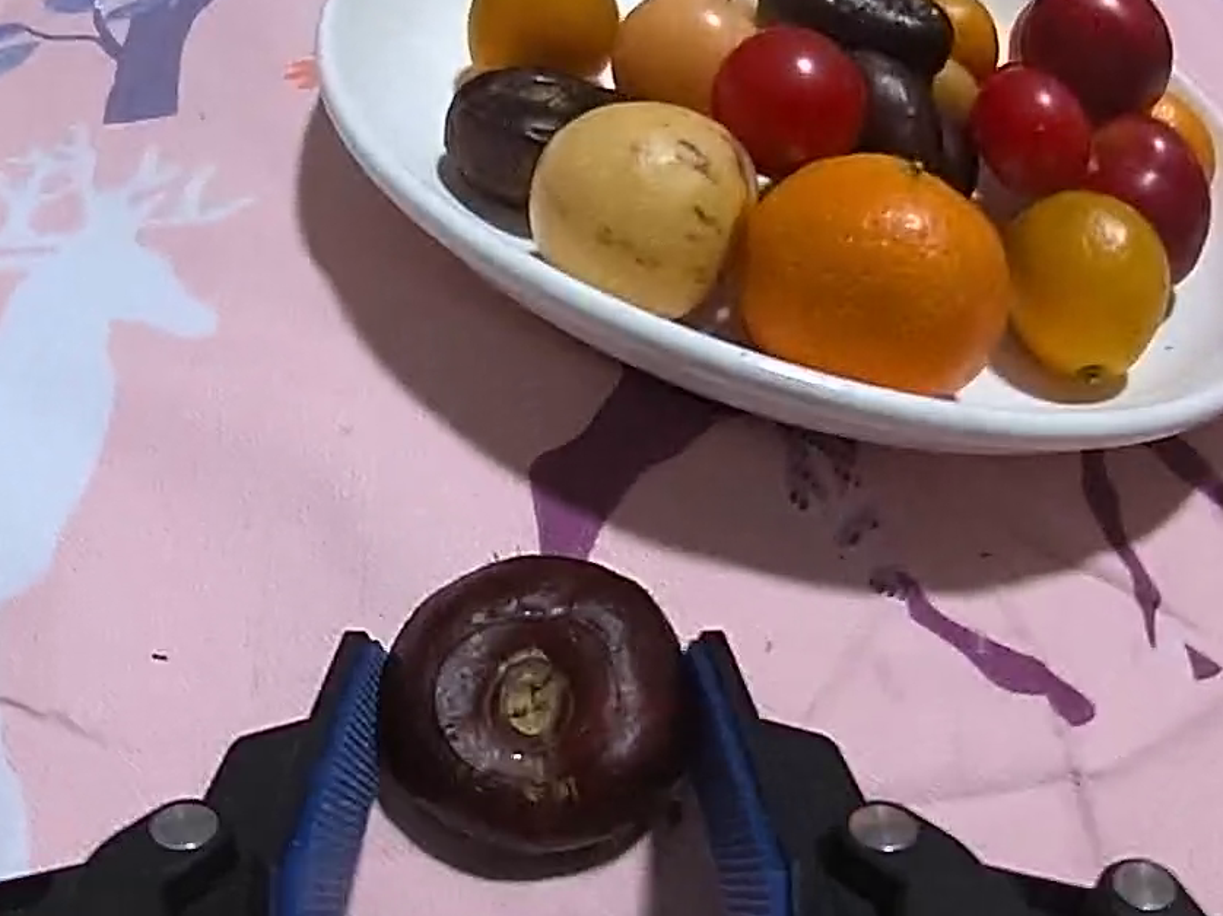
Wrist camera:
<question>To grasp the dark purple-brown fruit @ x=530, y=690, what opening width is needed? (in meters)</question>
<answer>about 0.038 m</answer>
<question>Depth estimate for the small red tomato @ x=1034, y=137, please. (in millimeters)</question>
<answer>about 163 mm</answer>
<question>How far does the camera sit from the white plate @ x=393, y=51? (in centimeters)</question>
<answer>about 20.3 cm</answer>
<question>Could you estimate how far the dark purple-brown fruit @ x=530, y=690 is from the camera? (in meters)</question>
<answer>about 0.111 m</answer>
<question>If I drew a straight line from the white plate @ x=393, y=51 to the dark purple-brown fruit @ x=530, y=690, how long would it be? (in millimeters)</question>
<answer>about 160 mm</answer>
